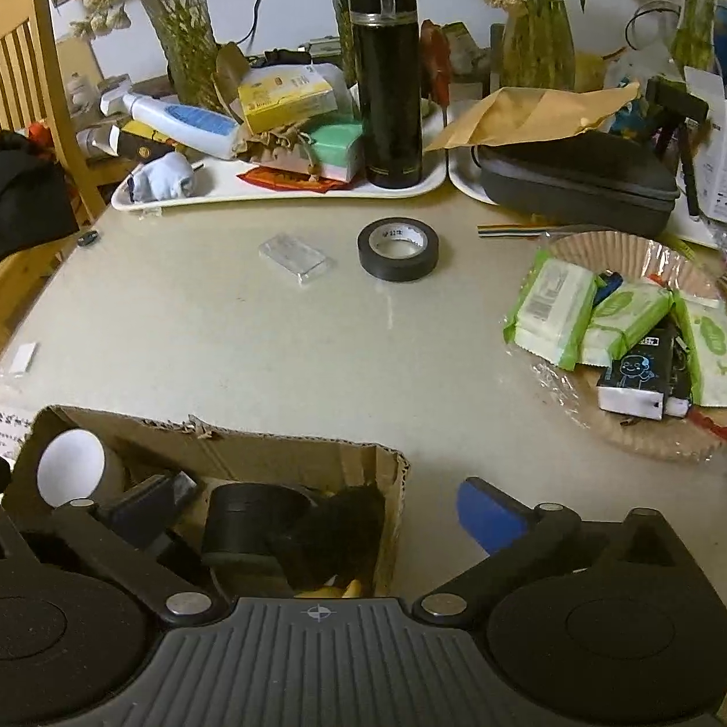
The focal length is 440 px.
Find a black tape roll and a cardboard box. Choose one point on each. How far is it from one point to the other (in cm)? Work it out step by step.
Black tape roll: at (398, 248), depth ≈ 38.2 cm
Cardboard box: at (285, 96), depth ≈ 39.6 cm
Gap in the image plane ≈ 21.1 cm
Depth gap = 39.6 − 38.2 = 1.4 cm
Distance = √(gap in the image plane² + depth gap²) = √(21.1² + 1.4²) = 21.1 cm
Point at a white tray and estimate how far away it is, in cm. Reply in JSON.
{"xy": [218, 183], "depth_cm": 49.5}
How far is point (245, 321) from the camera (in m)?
0.361
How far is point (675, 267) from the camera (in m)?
0.291
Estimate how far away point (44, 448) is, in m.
0.243
